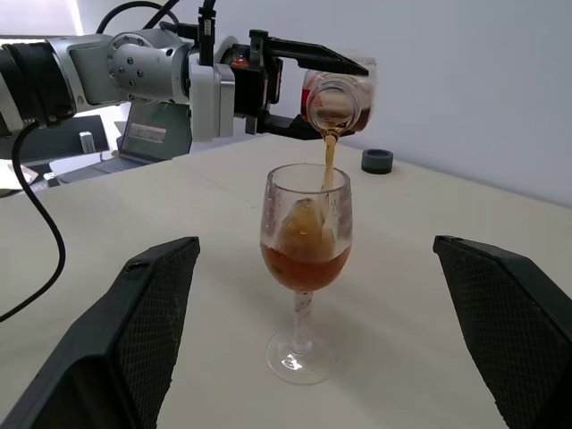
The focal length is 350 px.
At what distance from the camera does the spot at (73, 331) appear? Round it. Say it as you would aloud. Six centimetres.
At what distance from the camera does the spot at (113, 303) appear? Round it. Say it as you would aloud. Seven centimetres.
At what distance from the camera does the spot at (539, 313) appear? Round it. Say it as you would aloud. Six centimetres.
At what distance from the camera does the spot at (527, 282) appear? Round it. Say it as you would aloud. Seven centimetres.
At what distance from the camera does the spot at (526, 296) appear? Round it. Say it as you would aloud. Seven centimetres.
